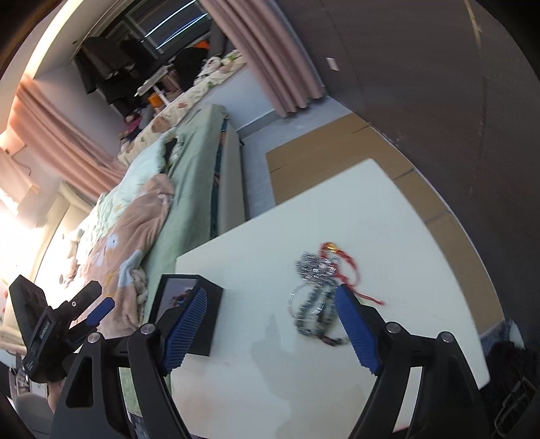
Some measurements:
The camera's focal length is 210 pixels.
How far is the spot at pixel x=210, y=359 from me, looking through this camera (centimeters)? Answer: 26.4cm
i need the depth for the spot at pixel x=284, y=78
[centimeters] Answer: 121.7cm
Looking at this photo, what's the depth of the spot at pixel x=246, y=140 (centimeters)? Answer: 167.4cm
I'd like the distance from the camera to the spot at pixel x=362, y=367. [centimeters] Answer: 17.0cm
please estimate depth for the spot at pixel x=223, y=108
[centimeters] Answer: 144.9cm
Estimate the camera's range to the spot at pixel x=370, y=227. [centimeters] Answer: 25.2cm
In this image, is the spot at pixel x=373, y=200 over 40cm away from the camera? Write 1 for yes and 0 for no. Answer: 0
